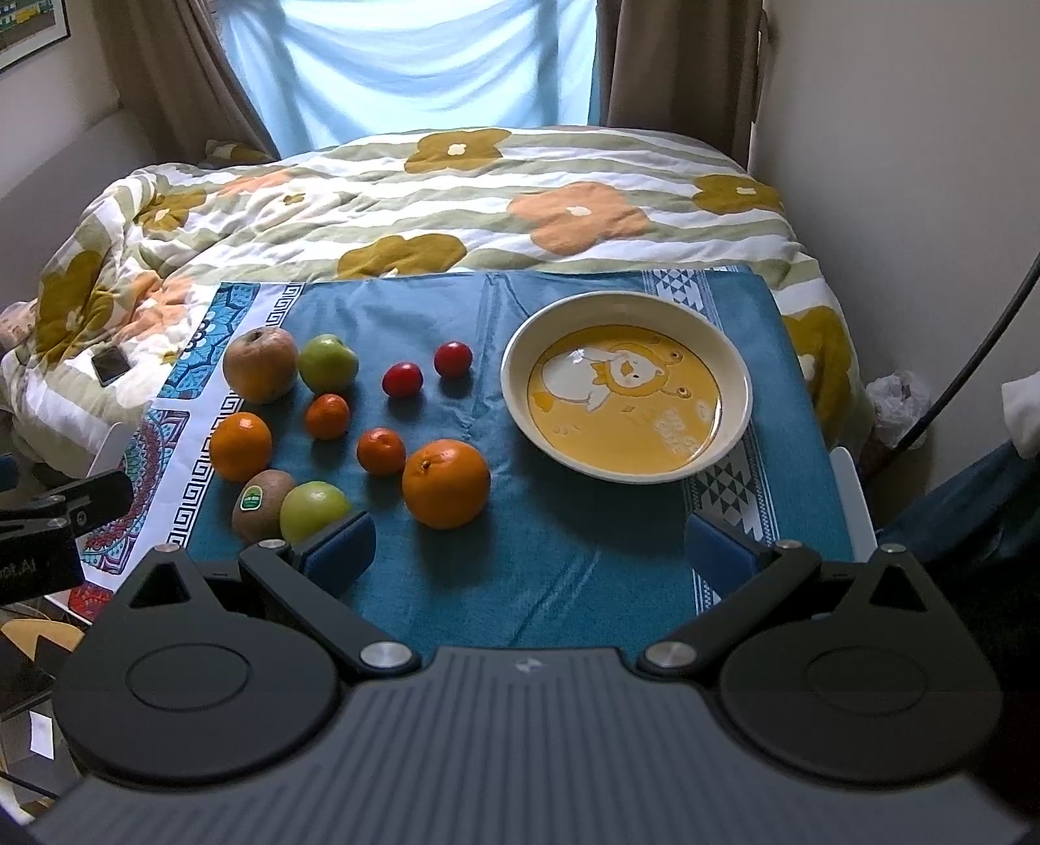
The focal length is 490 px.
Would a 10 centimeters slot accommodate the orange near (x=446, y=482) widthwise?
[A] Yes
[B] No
[A]
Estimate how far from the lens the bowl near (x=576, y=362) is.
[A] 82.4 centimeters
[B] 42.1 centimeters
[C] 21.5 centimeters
[B]
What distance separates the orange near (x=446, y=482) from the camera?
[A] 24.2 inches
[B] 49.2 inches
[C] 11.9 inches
[C]
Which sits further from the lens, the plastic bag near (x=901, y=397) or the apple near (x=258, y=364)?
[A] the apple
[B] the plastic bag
[B]
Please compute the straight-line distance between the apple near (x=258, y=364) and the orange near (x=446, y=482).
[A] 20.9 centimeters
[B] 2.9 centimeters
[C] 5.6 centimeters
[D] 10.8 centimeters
[A]
